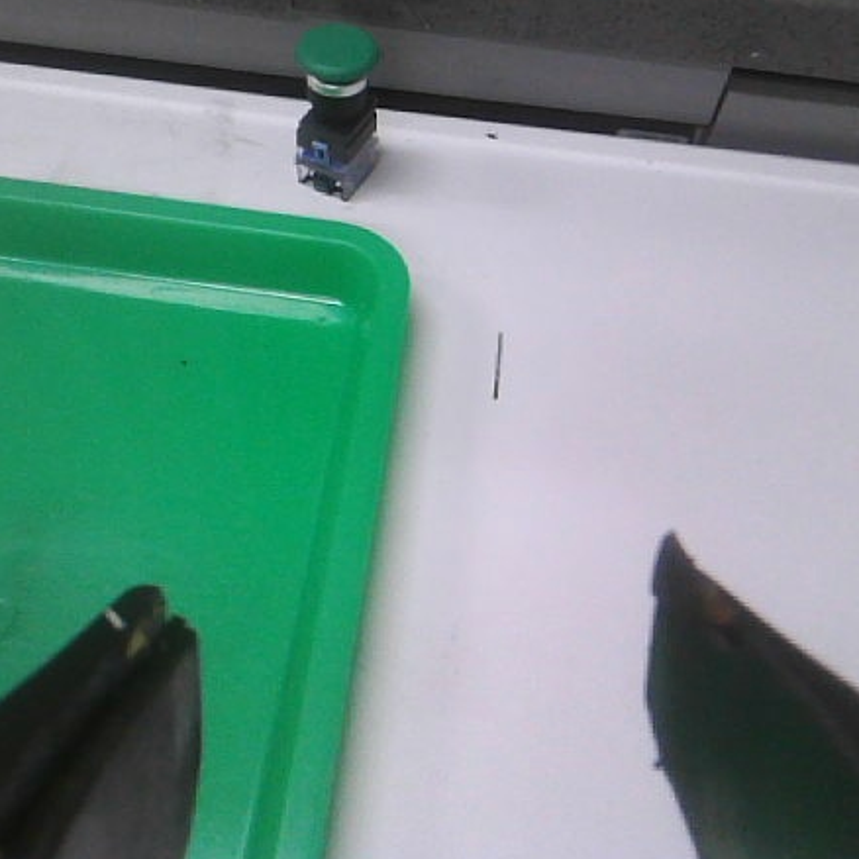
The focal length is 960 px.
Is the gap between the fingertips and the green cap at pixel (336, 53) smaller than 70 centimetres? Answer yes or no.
Yes
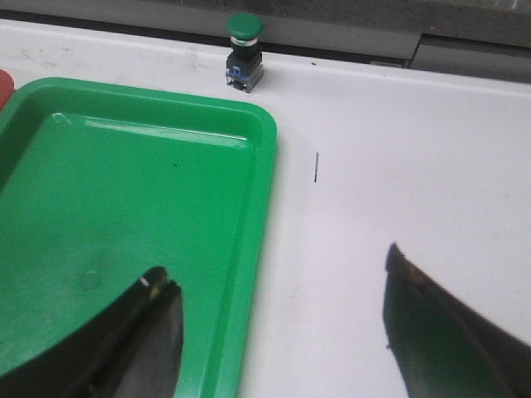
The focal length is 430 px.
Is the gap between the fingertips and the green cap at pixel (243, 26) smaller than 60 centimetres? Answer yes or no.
Yes
